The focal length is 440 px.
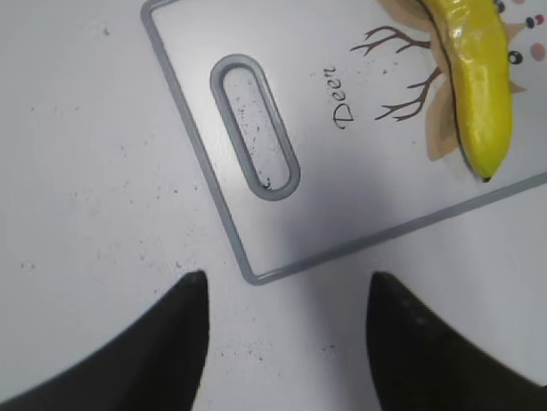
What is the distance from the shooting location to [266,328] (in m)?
0.344

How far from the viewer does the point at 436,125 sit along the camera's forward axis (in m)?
0.308

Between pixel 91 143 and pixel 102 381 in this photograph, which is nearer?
pixel 102 381

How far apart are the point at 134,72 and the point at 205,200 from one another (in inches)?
4.19

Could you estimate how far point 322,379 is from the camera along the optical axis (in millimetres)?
347

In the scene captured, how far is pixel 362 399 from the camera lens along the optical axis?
1.140ft

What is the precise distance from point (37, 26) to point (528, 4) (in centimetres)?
34.6

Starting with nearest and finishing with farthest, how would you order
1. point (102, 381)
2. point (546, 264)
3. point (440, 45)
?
point (102, 381), point (440, 45), point (546, 264)

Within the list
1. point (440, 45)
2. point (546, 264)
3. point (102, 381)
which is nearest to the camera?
point (102, 381)

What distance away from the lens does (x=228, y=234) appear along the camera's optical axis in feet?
1.092

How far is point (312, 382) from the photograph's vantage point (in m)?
0.348

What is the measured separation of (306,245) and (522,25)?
21.3cm

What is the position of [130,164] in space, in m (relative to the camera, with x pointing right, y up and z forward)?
(-0.108, 0.031, 0.331)

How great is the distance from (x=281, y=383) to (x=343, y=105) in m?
0.219

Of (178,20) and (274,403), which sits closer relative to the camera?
(178,20)

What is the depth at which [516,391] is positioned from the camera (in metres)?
0.068

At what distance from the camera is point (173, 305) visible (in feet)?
0.321

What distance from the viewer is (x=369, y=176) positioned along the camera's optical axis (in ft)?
1.041

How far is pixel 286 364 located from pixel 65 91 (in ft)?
0.871

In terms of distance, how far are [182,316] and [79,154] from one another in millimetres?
276

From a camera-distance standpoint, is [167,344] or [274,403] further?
[274,403]

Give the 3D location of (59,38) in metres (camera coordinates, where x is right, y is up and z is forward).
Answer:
(-0.156, 0.122, 0.321)

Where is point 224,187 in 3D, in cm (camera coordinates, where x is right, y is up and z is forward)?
(-3.7, 1.3, 32.7)
